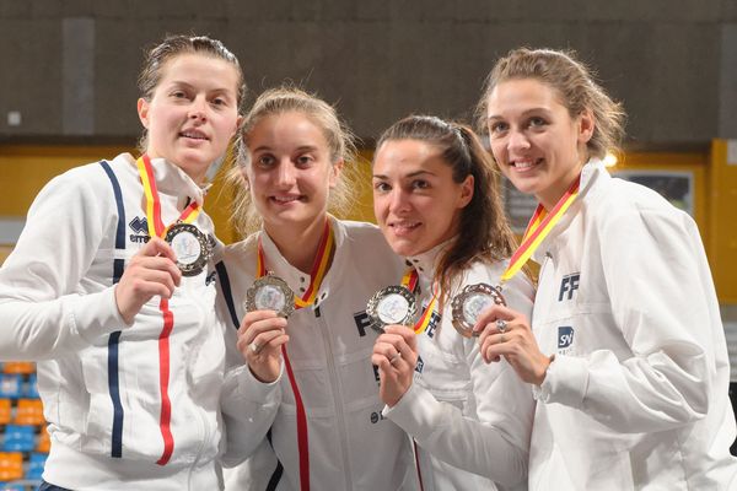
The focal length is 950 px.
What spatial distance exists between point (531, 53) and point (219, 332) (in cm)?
123

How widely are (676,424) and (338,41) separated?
583cm

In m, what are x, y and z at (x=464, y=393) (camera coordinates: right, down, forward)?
(0.28, 0.43, 2.75)

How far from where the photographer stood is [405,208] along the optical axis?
2910 mm

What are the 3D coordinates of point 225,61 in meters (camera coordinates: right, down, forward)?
(-0.44, -0.56, 2.92)

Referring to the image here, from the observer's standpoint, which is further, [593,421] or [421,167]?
[421,167]

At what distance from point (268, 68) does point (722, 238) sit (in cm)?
380

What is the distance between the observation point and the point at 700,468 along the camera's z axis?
2.27m

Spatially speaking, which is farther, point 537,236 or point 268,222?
point 268,222

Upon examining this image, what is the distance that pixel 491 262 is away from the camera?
2883 millimetres

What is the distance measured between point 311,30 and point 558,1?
1.98 metres

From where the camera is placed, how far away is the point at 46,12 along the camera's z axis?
757 centimetres

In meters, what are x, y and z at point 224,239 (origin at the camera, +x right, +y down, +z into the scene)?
(-1.04, -0.04, 6.88)

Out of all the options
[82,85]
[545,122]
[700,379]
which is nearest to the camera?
[700,379]

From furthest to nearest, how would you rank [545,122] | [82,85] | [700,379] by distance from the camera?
[82,85], [545,122], [700,379]

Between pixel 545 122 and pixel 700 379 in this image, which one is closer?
pixel 700 379

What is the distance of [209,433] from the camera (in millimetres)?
2652

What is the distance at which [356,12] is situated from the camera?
7613 mm

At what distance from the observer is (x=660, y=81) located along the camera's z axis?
7574mm

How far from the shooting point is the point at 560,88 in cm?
264

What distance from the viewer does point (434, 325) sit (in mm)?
2789

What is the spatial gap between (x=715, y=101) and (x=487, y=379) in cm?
564

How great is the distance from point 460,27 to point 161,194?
17.3 feet
